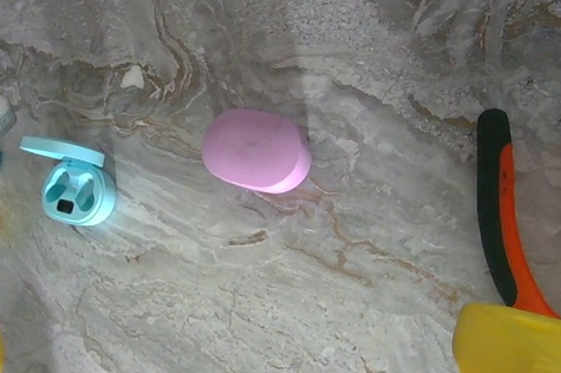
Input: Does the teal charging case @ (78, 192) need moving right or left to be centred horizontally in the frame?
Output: Right.
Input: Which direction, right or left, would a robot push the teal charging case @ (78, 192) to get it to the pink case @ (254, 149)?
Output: Right.
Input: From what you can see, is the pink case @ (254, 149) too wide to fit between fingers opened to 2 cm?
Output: Yep.
